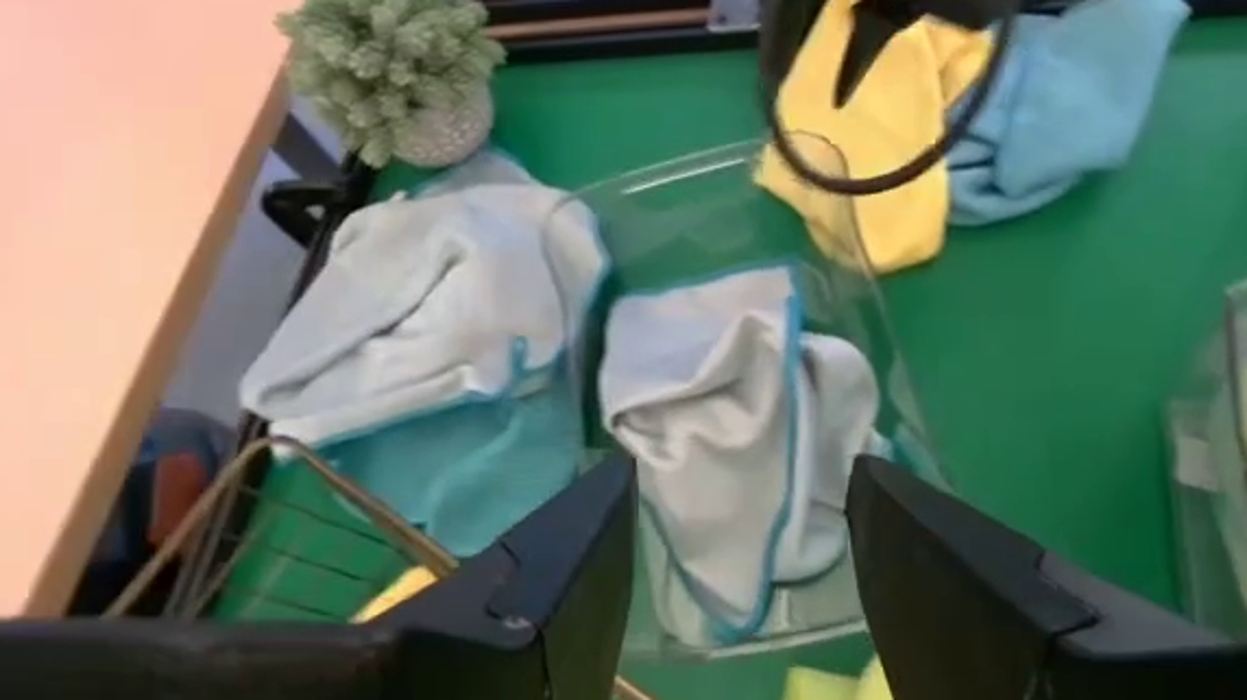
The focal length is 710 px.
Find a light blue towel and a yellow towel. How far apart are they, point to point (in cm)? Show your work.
Light blue towel: at (1056, 129), depth ≈ 41.9 cm
Yellow towel: at (881, 129), depth ≈ 45.0 cm
Difference in the image plane ≈ 9.6 cm
Depth difference = 45.0 - 41.9 = 3.1 cm
Distance = sqrt(difference in the image plane^2 + depth difference^2) = sqrt(9.6^2 + 3.1^2) = 10.1 cm
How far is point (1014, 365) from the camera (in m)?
0.41
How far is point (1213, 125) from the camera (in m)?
0.45
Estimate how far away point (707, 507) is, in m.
0.34
